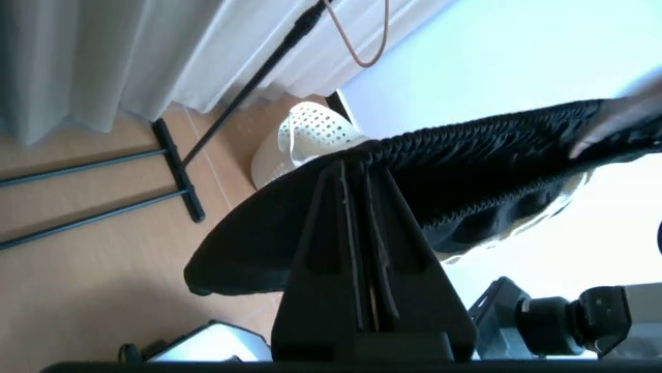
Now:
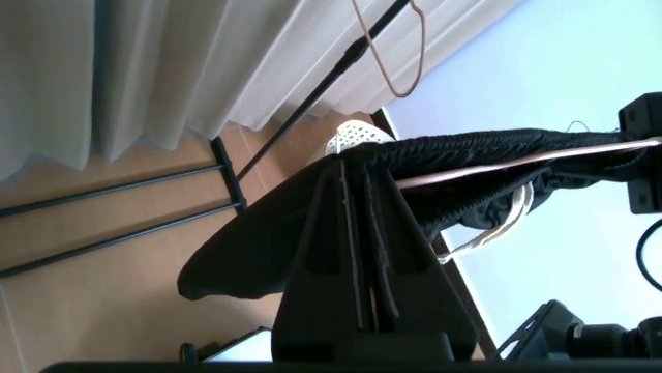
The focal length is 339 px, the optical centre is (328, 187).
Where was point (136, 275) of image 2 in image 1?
[66, 272]
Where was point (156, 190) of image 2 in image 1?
[89, 177]
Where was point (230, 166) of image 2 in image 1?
[174, 150]
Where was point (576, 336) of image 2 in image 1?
[524, 310]
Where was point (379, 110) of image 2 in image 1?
[334, 93]
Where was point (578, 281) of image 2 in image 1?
[522, 257]
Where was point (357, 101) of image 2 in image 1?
[311, 83]
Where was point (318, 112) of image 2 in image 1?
[270, 95]
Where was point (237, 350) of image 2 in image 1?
[185, 348]
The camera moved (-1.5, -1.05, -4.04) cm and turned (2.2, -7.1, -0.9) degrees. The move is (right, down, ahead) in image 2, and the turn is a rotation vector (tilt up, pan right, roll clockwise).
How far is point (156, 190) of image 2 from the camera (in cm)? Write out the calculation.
In image 1: (89, 177)
Lens distortion: small
With the camera's turn undone = (89, 177) rotated by (-2.2, 7.1, 0.9) degrees = (147, 187)
Disparity in x = 147 - 156 = -9 px, too small to triangulate
Depth by eye ≈ 118.7 cm
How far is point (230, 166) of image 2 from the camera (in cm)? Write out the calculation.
In image 1: (174, 150)
Lens distortion: small
With the camera's turn undone = (174, 150) rotated by (-2.2, 7.1, 0.9) degrees = (223, 163)
Disparity in x = 223 - 230 = -7 px, too small to triangulate
Depth by eye ≈ 135.4 cm
